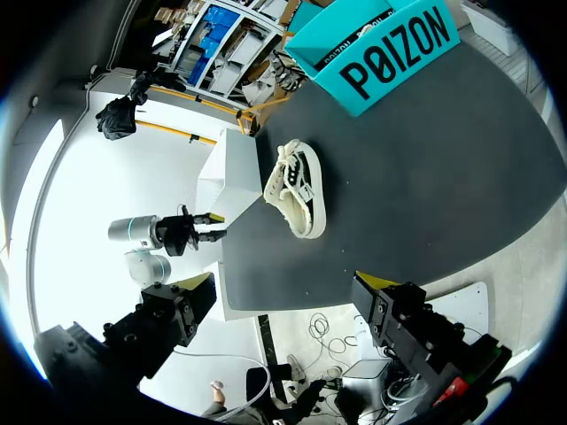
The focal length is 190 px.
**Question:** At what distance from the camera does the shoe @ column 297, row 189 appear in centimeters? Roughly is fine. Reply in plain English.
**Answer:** About 39 centimeters.

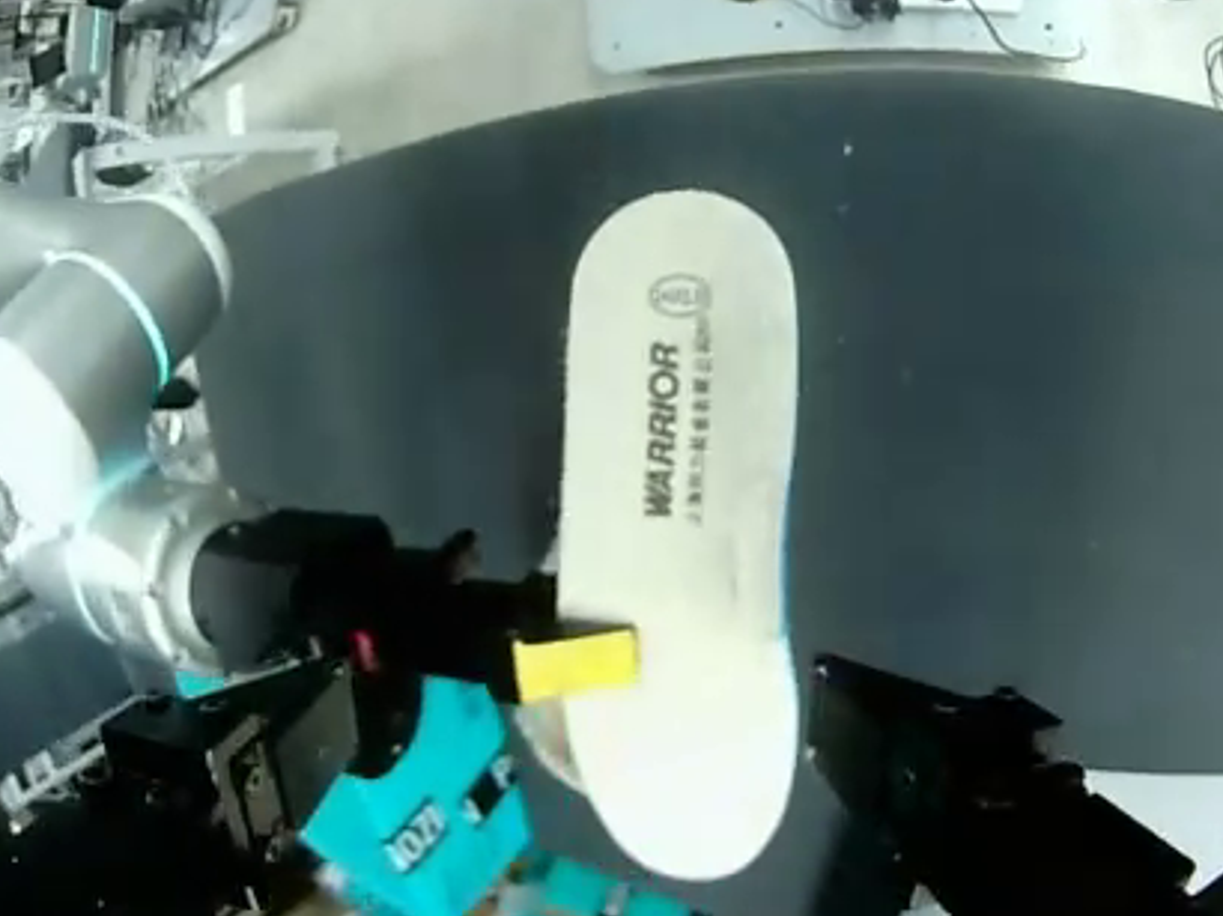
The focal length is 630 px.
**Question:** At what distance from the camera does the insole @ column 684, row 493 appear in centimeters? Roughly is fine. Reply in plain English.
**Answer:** About 18 centimeters.

